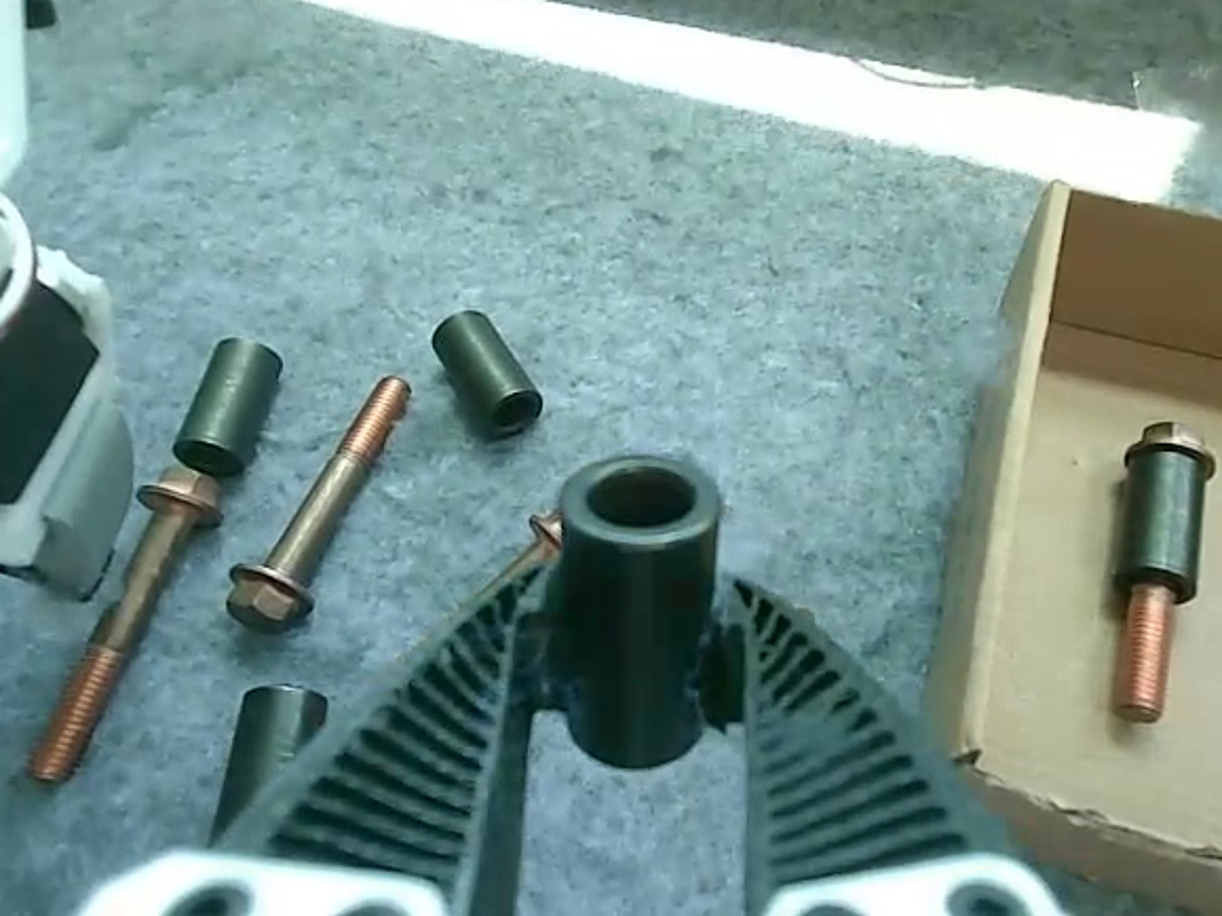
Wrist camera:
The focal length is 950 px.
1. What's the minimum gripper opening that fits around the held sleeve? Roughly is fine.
Around 2 cm
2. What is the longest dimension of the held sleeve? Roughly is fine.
Around 4 cm
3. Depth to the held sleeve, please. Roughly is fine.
Around 11 cm
